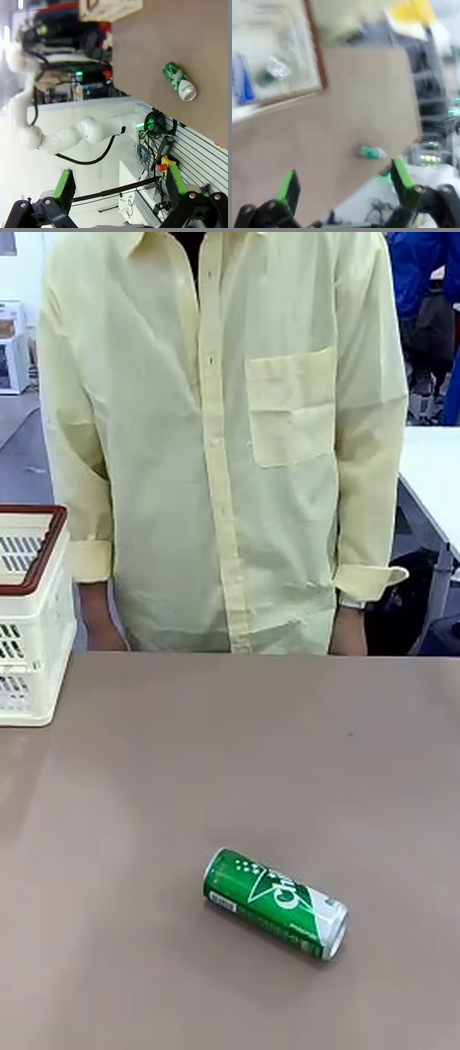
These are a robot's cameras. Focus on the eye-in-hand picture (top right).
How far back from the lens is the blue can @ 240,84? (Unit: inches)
14 inches

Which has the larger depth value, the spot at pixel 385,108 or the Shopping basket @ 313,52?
the spot at pixel 385,108

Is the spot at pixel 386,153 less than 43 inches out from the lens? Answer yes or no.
yes

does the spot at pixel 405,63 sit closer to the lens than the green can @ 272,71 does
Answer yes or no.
no

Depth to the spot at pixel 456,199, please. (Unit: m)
0.08 meters

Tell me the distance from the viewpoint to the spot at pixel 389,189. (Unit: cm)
99 centimeters

